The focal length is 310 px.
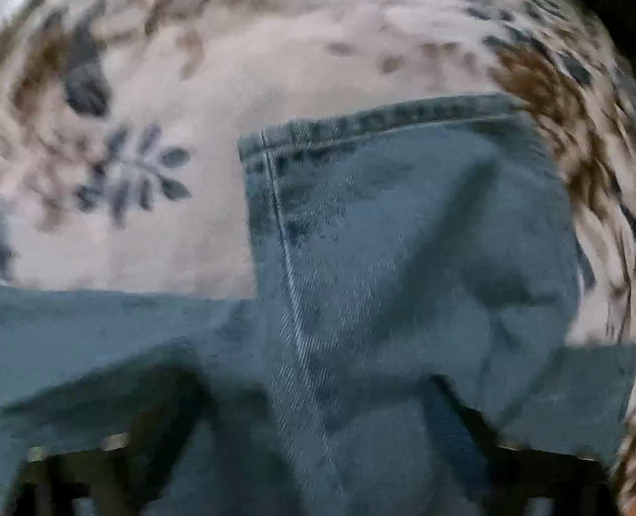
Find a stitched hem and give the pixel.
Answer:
(384,121)

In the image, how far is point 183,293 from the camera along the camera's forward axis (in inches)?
5.51

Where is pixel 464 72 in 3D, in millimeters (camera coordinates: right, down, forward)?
(100, -131, 169)

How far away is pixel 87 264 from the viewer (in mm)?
137

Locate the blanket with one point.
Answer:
(114, 105)

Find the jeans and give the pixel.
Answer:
(64, 345)

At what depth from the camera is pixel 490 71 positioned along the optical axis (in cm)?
17.2

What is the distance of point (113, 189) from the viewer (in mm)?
142

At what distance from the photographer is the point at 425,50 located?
16.7 cm

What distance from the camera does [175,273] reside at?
0.140 m

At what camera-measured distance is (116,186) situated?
0.468ft

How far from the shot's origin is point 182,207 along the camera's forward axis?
145mm
